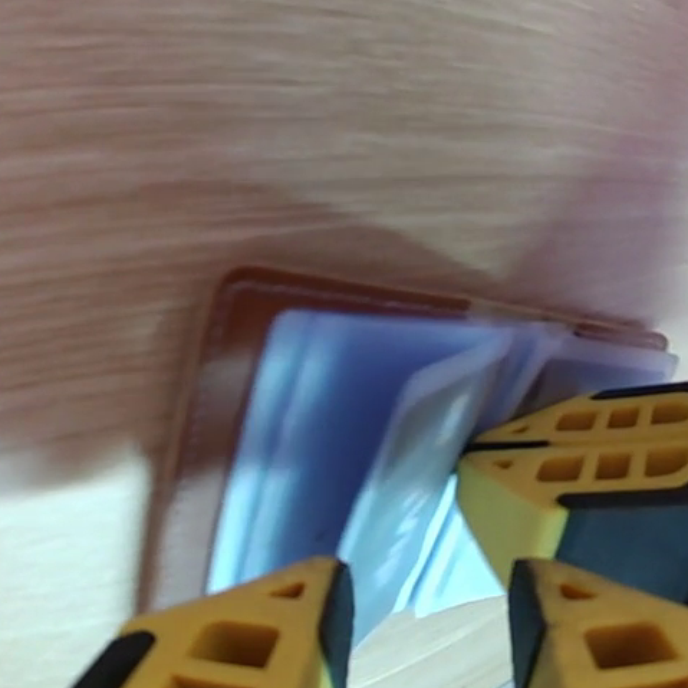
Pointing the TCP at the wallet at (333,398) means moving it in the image up.
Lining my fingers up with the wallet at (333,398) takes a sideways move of 1.8 cm to the left.
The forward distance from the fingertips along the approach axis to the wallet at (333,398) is 3.1 cm.
